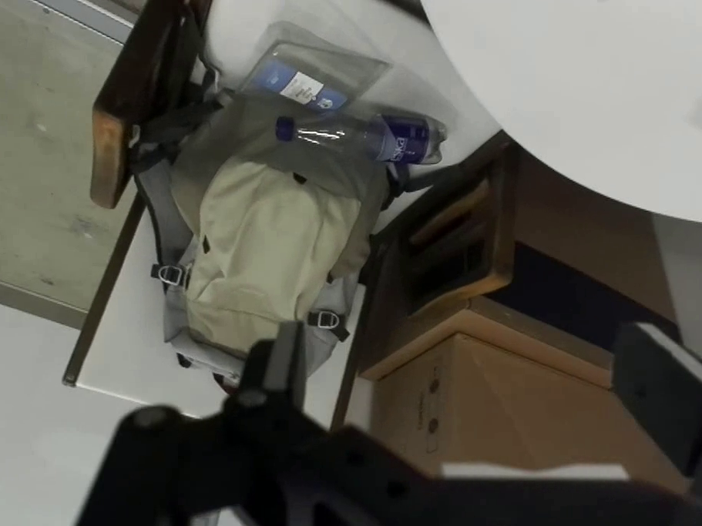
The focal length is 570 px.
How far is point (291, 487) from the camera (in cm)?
9.6
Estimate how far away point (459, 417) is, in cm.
87.2
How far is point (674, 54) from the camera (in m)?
0.515
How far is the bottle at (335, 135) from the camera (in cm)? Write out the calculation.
True size ≈ 23.1 cm
Edge pixels: (276, 132), (441, 141)
Size in the image = sqrt((441 - 276)^2 + (141 - 132)^2) = 165 px
Depth = focal length * true size / size in the image = 570 * 23.1 / 165 = 79.8 cm
